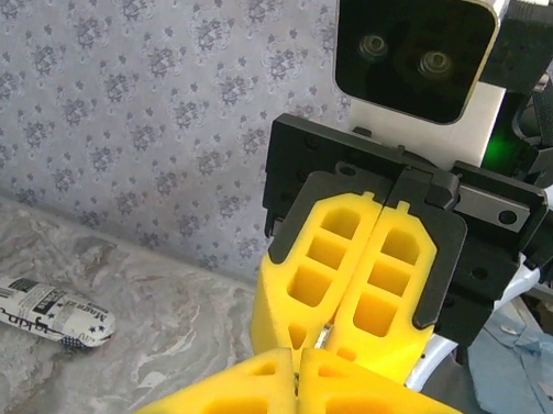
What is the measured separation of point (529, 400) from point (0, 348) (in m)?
0.808

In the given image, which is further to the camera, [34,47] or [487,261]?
[34,47]

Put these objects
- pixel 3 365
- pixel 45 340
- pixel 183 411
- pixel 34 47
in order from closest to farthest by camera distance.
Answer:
pixel 183 411
pixel 3 365
pixel 45 340
pixel 34 47

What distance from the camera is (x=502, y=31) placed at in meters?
0.111

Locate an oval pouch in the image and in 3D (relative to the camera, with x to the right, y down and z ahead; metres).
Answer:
[43,311], at (-0.275, 0.123, 0.512)

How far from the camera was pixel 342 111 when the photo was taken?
0.678 m

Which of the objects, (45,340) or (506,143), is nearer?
(506,143)

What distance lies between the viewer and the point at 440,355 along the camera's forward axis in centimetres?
45.5

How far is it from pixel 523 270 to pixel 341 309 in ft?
1.315

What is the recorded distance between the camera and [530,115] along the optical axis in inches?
9.85

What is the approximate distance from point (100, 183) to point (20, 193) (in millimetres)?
158

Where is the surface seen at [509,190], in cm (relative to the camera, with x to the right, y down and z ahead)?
(8.4, -0.6, 15.1)

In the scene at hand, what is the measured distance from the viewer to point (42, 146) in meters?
0.749

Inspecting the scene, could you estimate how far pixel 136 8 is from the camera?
638mm

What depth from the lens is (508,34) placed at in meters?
0.111

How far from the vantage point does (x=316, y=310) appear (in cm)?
11.6

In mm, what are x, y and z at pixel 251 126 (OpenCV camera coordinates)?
(-40, -129, 701)

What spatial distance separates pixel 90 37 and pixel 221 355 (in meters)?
0.512
